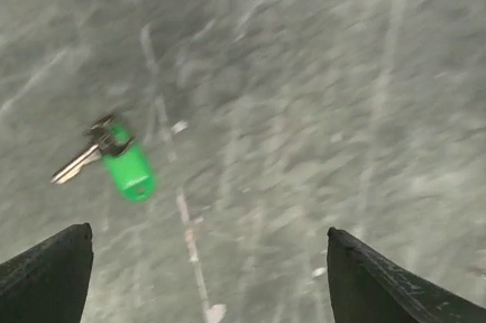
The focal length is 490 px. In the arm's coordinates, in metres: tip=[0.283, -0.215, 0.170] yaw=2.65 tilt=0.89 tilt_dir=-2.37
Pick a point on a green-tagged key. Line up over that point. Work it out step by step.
Green-tagged key: pixel (116, 148)
Where the gripper would land: (131, 193)
Gap right in the picture ≈ -0.009 m
Gap up in the picture ≈ 0.027 m
Picture right, in the arm's axes = (cos(yaw), sin(yaw)) = (cos(2.65), sin(2.65)) = (-0.882, 0.472)
Picture up, in the arm's axes = (-sin(yaw), cos(yaw)) = (-0.472, -0.882)
Move = gap right × picture right + gap up × picture up = -0.009 × (-0.882, 0.472) + 0.027 × (-0.472, -0.882) = (-0.005, -0.028) m
Goal = tip + move = (0.283, -0.215) + (-0.005, -0.028) = (0.278, -0.243) m
Length of the move = √((-0.005)² + (-0.028)²) = 0.028 m
Already lined up (within 0.02 m)? 0.028 ≥ 0.02, so no
